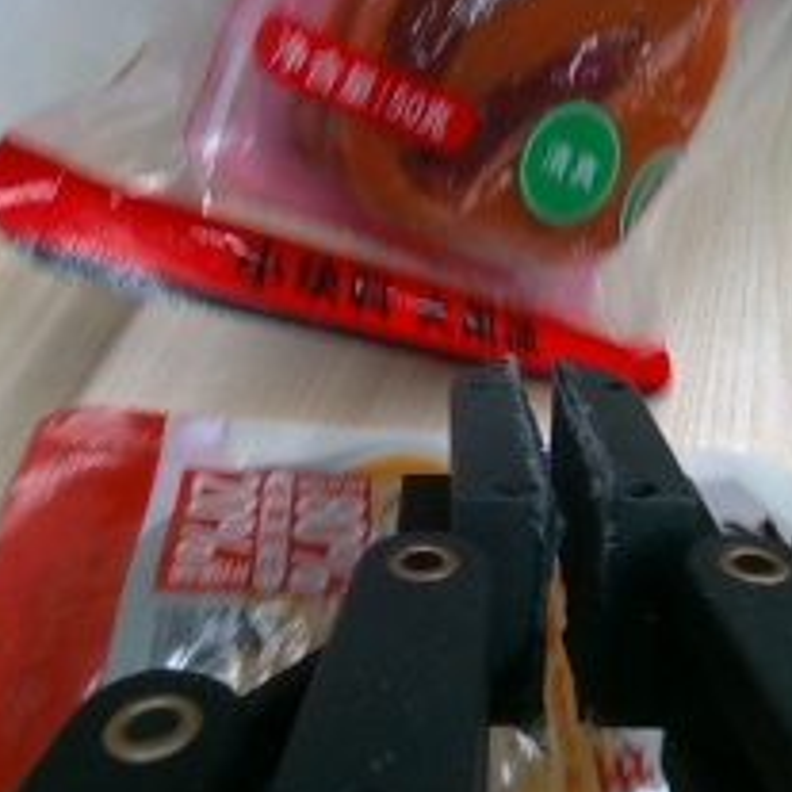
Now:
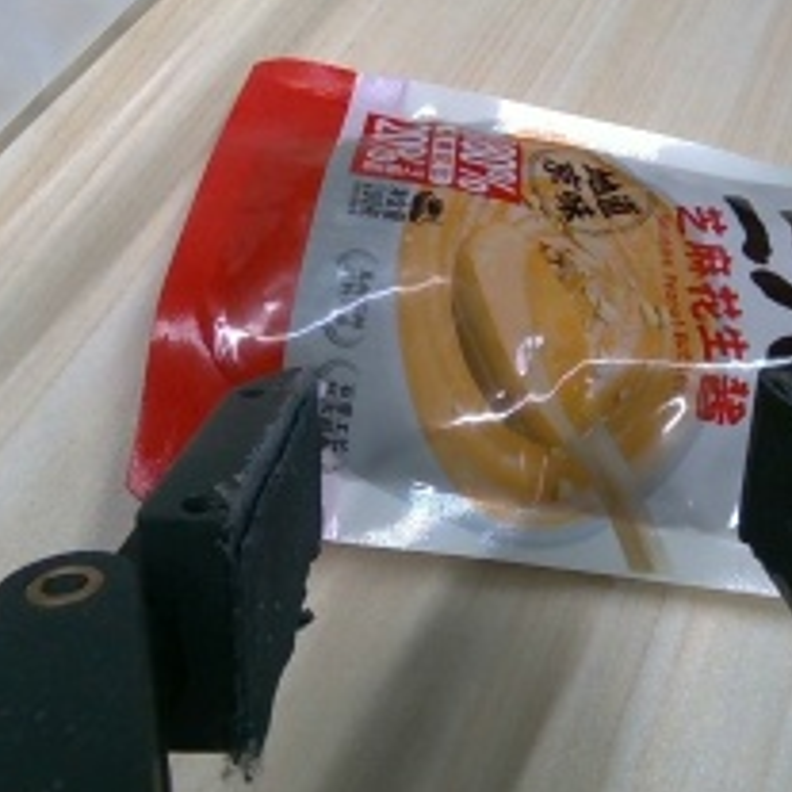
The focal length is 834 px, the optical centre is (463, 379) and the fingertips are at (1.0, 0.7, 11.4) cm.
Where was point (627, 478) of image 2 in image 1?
out of view
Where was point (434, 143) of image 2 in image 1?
[263, 511]
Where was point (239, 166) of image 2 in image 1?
[10, 600]
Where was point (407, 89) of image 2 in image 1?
[228, 428]
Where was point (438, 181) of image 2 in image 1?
[265, 584]
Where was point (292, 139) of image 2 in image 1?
[84, 536]
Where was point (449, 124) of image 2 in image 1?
[282, 469]
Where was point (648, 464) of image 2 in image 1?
out of view
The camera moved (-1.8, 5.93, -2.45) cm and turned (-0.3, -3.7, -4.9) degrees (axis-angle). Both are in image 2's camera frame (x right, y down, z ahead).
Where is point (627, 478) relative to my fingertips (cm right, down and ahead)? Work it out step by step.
In image 1: out of view, so can't triangulate
Depth by eye ≈ 12.9 cm
Right of the camera = (x - centre x) · depth / focal length = (627 - 463) · 12.9 / 834 = 2.5 cm
Down from the camera = (y - centre y) · depth / focal length = (478 - 379) · 12.9 / 834 = 1.5 cm
Offset = (right, down, depth) - fingertips = (2.5, 1.5, 12.9) - (1.0, 0.7, 11.4) = (1.5, 0.8, 1.5) cm
Between the fingers? maybe
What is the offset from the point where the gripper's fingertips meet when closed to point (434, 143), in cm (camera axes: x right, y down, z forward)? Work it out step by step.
In image 1: (263, 511)
Lens distortion: small
Without the rotation = (263, 511) rotated by (0.3, 3.7, 4.9) degrees = (309, 490)
Disparity in y = 490 - 143 = 347 px
Pixels from centre = 490 - 379 = 111 px
Depth = (focal length · move down - pixels from centre · move ahead) / disparity = (834 · 5.93 - 111 · (-2.45)) / 347 = (4945.62 - (-271.95)) / 347 = 5217.57 / 347 = 15.0 cm
Right of the camera = (x - centre x) · depth / focal length = (434 - 463) · 15.0 / 834 = -0.5 cm
Down from the camera = (y - centre y) · depth / focal length = (143 - 379) · 15.0 / 834 = -4.2 cm
Offset = (right, down, depth) - fingertips = (-0.5, -4.2, 15.0) - (1.0, 0.7, 11.4) = (-1.5, -4.9, 3.6) cm
Between the fingers? no
